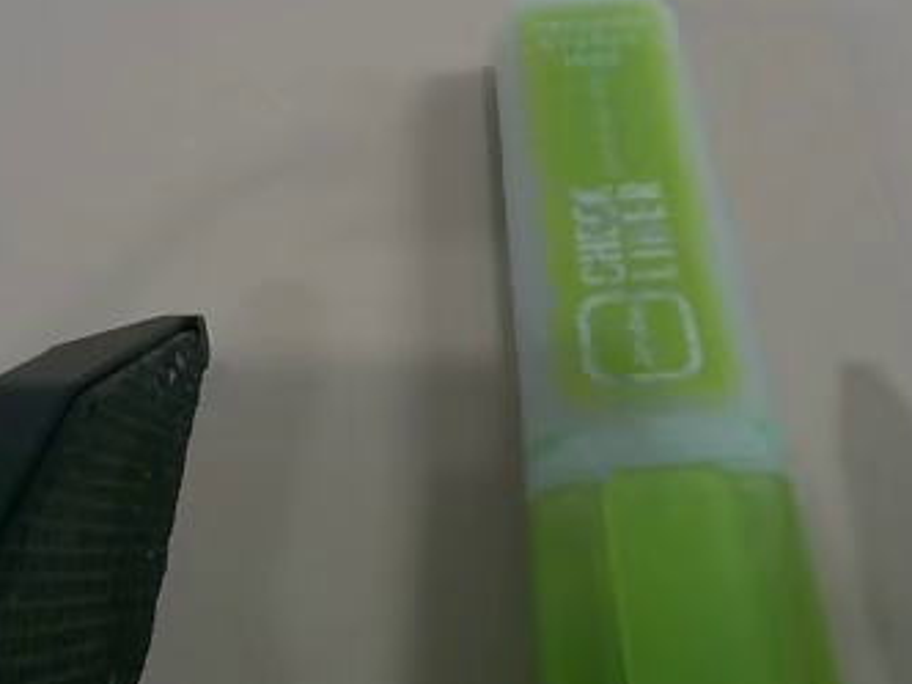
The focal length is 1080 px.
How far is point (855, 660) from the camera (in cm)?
9.9
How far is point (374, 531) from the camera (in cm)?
10.8
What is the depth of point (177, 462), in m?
0.09
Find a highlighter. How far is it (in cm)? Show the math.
Location: (655, 537)
Edges: (525, 463), (782, 441)
Span in the image = √((782 − 525)² + (463 − 441)²) = 258 px
Actual span ≈ 2.4 cm
Distance from the camera = focal length × actual span / span in the image = 1080 × 2.4 / 258 = 10.0 cm
